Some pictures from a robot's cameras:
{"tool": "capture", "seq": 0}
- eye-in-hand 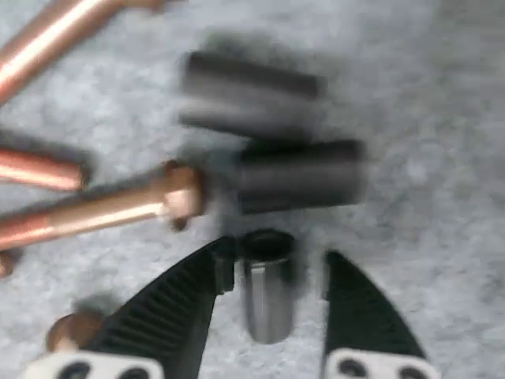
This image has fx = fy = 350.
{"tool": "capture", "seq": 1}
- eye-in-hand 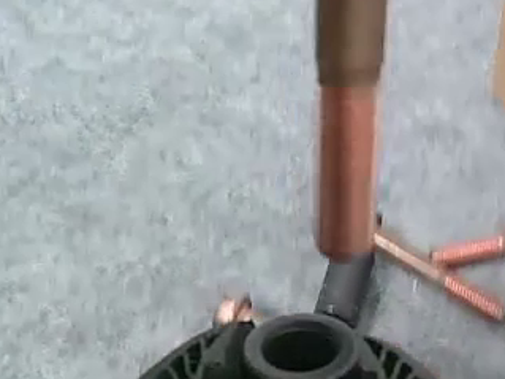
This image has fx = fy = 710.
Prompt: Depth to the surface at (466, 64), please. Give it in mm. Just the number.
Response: 378

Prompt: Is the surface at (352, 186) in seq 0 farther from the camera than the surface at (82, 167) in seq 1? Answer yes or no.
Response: no

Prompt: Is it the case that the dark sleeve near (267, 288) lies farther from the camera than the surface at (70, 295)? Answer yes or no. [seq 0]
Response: no

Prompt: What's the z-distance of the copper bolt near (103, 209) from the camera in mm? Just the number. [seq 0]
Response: 101

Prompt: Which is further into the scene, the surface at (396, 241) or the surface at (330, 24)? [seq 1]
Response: surface at (396, 241)

